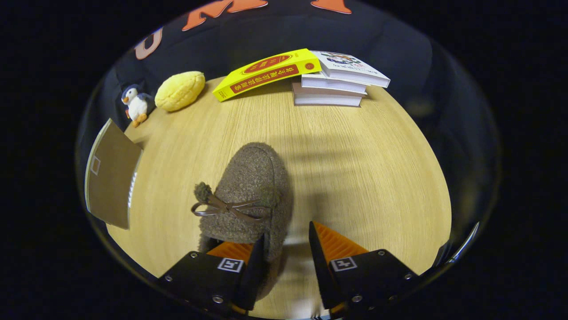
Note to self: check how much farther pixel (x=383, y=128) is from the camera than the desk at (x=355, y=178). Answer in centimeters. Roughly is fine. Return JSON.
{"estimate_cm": 5}
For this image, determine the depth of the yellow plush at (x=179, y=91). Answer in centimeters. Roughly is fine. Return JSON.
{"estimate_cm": 26}
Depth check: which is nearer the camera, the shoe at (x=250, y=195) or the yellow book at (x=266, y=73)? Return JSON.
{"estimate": "shoe"}
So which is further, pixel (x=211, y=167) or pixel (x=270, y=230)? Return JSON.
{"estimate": "pixel (x=211, y=167)"}
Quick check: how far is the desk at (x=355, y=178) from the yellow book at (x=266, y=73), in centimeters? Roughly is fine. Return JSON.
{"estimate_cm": 29}
